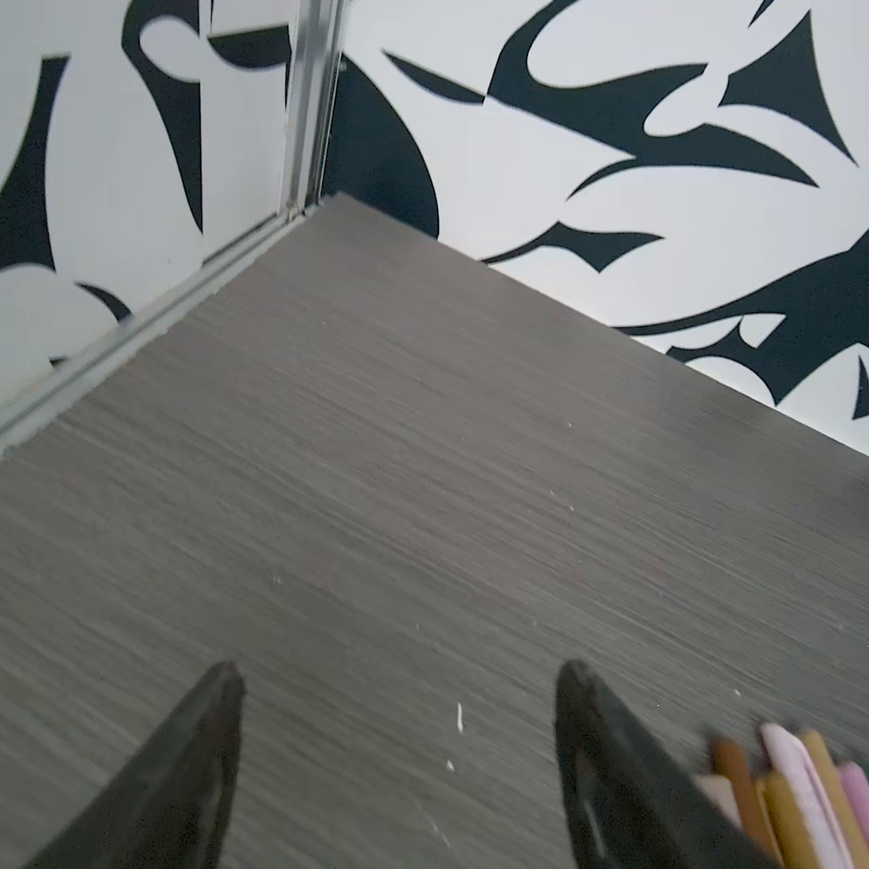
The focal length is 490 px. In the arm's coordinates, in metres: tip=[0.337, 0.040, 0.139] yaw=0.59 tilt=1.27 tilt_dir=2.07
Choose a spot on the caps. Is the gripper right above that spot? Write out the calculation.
Caps: pixel (802, 790)
Where the gripper would land: (294, 814)
Error right in the picture ≈ 0.232 m
Error up in the picture ≈ 0.011 m
Picture right, in the arm's axes = (cos(yaw), sin(yaw)) = (cos(0.59), sin(0.59)) = (0.831, 0.556)
Picture up, in the arm's axes = (-sin(yaw), cos(yaw)) = (-0.556, 0.831)
Move = error right × picture right + error up × picture up = 0.232 × (0.831, 0.556) + 0.011 × (-0.556, 0.831) = (0.187, 0.138) m
Goal = tip + move = (0.337, 0.040) + (0.187, 0.138) = (0.524, 0.178) m
Distance to move = √(0.187² + 0.138²) = 0.232 m
Lined up (within 0.02 m)? 0.232 ≥ 0.02, so no
